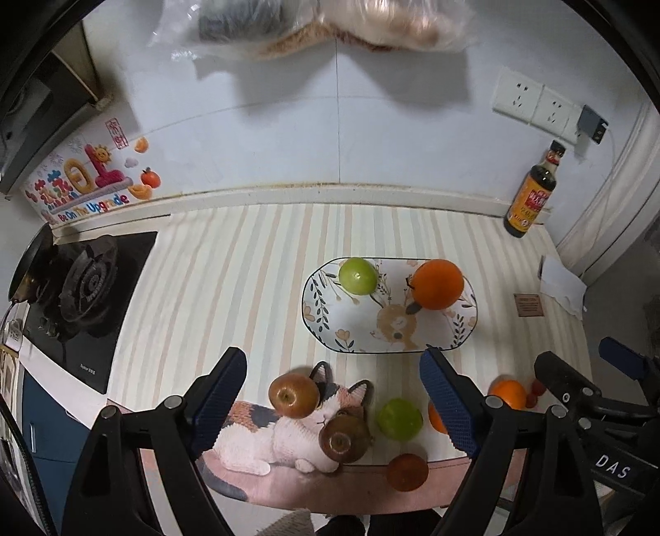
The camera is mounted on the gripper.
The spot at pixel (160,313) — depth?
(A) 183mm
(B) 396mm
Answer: B
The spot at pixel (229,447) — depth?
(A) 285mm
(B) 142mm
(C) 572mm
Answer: A
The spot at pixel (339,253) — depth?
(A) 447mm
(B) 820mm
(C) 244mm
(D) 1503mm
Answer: A
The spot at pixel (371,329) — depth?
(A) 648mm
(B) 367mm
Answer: B
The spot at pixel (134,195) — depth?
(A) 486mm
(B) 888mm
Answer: A
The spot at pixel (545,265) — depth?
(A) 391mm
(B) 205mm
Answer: A
